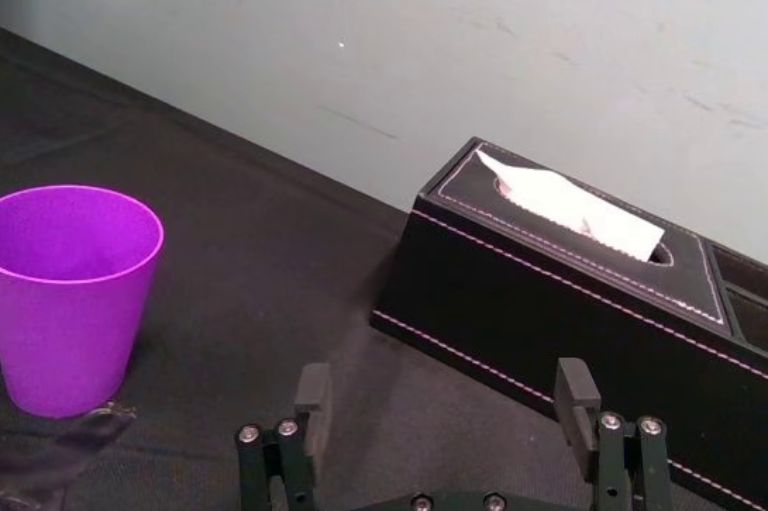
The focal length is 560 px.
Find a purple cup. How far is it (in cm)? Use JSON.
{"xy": [66, 255], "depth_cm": 24.1}
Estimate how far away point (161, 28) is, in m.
0.797
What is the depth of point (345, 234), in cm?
41.8
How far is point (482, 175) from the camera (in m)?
0.343
